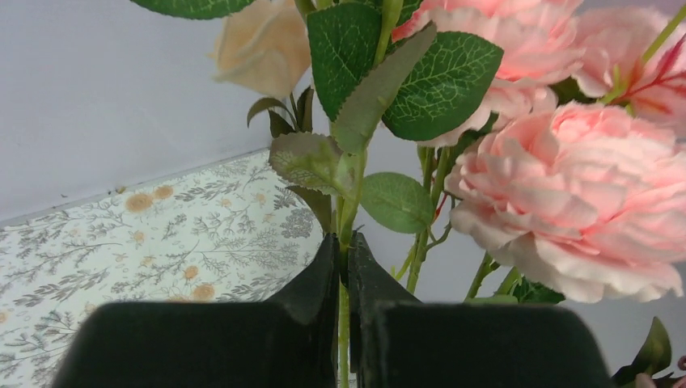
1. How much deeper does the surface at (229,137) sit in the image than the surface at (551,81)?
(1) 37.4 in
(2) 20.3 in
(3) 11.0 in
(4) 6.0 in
(2)
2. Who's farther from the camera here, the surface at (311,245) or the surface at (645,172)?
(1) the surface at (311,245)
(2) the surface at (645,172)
(1)
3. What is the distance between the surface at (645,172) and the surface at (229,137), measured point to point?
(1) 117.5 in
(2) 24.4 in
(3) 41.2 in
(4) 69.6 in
(2)
